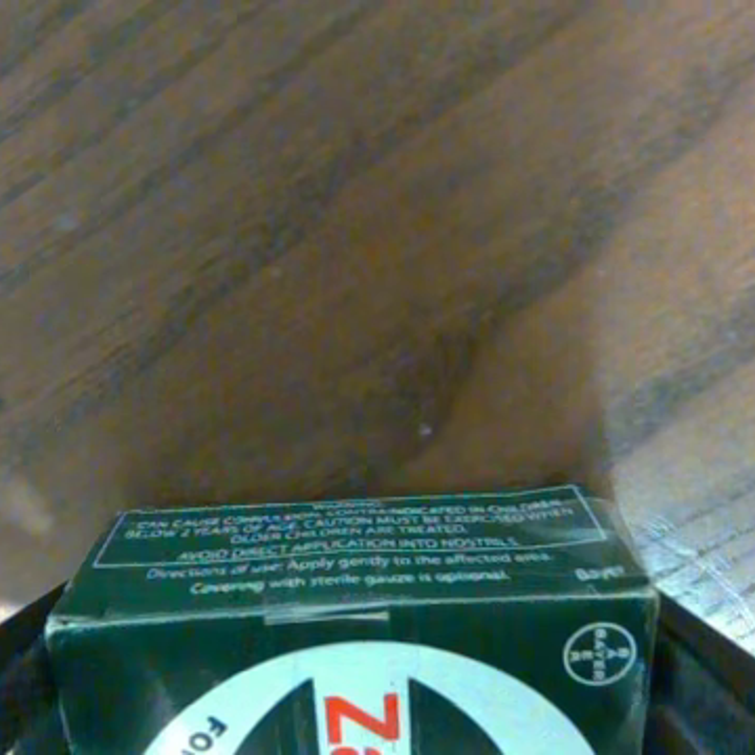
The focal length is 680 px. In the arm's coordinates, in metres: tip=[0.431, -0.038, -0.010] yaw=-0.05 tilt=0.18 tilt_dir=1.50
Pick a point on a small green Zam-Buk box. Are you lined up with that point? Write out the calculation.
Small green Zam-Buk box: at (426, 626)
Spot straight below the gripper: (355, 624)
Offset right in the picture ≈ 0.007 m
Offset up in the picture ≈ 0.015 m
Picture right, in the arm's axes = (cos(yaw), sin(yaw)) = (cos(-0.05), sin(-0.05)) = (0.999, -0.050)
Picture up, in the arm's axes = (-sin(yaw), cos(yaw)) = (0.050, 0.999)
Move = offset right * picture right + offset up * picture up = 0.007 * (0.999, -0.050) + 0.015 * (0.050, 0.999) = (0.008, 0.015) m
Goal = tip + move = (0.431, -0.038) + (0.008, 0.015) = (0.439, -0.023) m
Distance to move = sqrt(0.008^2 + 0.015^2) = 0.017 m
Lined up (within 0.02 m)? 0.017 < 0.02, so yes
